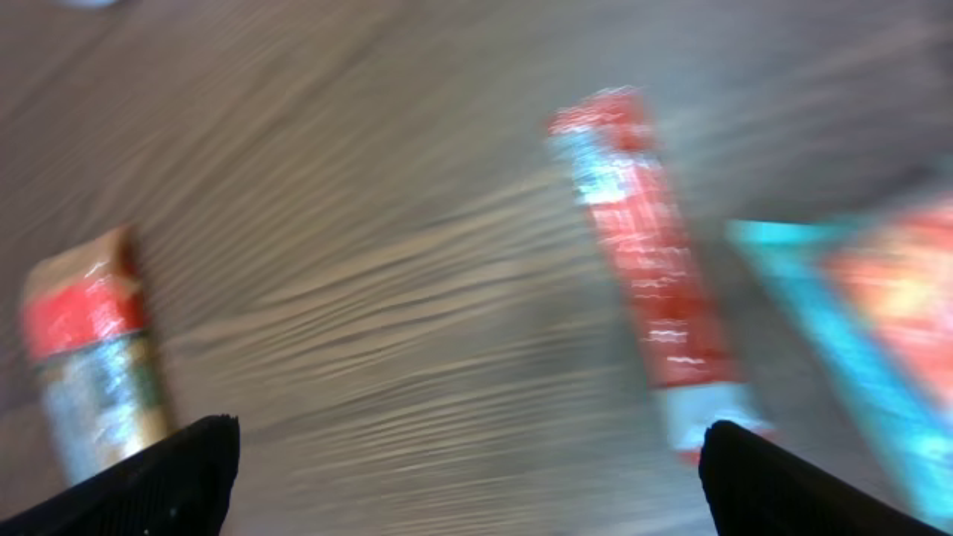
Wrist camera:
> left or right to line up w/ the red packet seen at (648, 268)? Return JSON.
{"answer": "right"}
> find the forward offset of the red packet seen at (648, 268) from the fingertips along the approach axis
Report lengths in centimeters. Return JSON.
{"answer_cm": 11.5}
